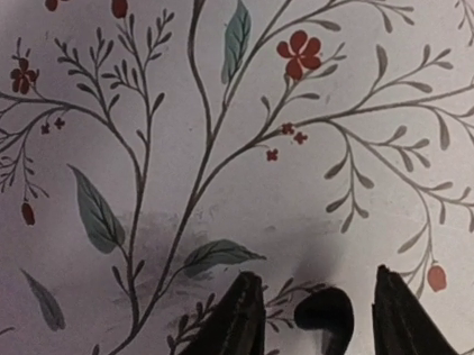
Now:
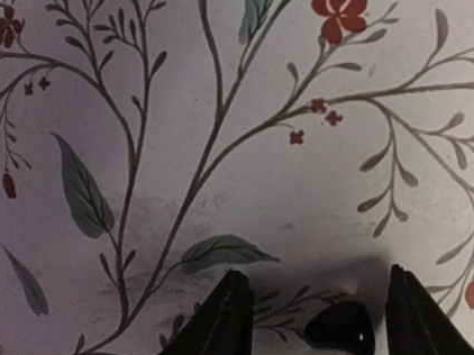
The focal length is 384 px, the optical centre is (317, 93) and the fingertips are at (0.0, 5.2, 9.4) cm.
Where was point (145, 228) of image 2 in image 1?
[152, 240]
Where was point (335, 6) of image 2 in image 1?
[295, 49]
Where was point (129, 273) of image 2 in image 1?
[139, 281]
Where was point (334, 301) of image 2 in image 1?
[313, 291]
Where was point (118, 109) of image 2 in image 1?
[125, 141]
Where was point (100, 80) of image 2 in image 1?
[109, 118]
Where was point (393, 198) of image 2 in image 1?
[354, 199]
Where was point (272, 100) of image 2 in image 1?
[250, 127]
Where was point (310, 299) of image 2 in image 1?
[294, 290]
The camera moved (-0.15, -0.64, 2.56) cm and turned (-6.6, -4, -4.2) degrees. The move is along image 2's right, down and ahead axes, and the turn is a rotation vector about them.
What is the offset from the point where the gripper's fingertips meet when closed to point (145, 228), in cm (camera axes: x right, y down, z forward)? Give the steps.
Match in image 1: (152, 240)
Lens distortion: significant, but it mostly cancels in the depth
Corrected for the turn = (152, 240) rotated by (6.6, 4, 4.2) degrees = (180, 177)
Parallax in y = 177 - 228 = -51 px
Pixels from centre = 177 - 93 = 84 px
Depth = (focal length * move down - pixels from centre * move ahead) / parallax = (384 * (-0.64) - 84 * 2.56) / (-51) = (-245.76 - 215.04) / (-51) = -460.8 / (-51) = 9.0 cm
Right of the camera: about -4.6 cm
Down from the camera: about 3.6 cm
Offset = (right, down, depth) - fingertips = (-4.6, 3.6, 9.0) - (0.0, 5.2, 9.4) = (-4.6, -1.6, -0.4) cm
Would closing now pinch that exact spot? maybe
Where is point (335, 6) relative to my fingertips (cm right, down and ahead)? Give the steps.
Match in image 1: (295, 49)
Lens distortion: small
Corrected for the turn = (295, 49) rotated by (6.6, 4, 4.2) degrees = (327, 3)
Parallax in x = 327 - 335 = -8 px, too small to triangulate
Depth: about 9.7 cm
Right of the camera = (x - centre x) * depth / focal length = (335 - 317) * 9.7 / 384 = 0.5 cm
Down from the camera = (y - centre y) * depth / focal length = (6 - 93) * 9.7 / 384 = -2.2 cm
Offset = (right, down, depth) - fingertips = (0.5, -2.2, 9.7) - (0.0, 5.2, 9.4) = (0.5, -7.4, 0.3) cm
Would closing now pinch that exact spot? no
